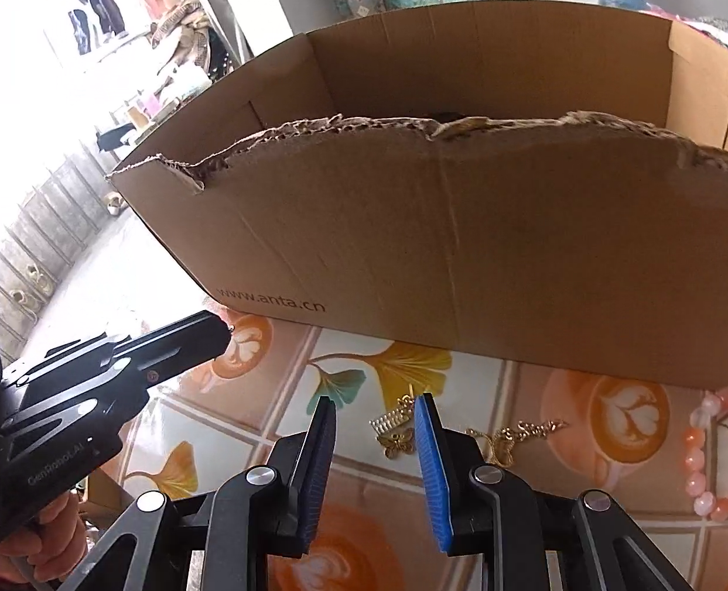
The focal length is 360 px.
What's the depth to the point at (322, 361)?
16.6 centimetres

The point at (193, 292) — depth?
23.4 centimetres

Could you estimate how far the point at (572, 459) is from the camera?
10.5 centimetres

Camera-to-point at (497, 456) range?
11.6 centimetres

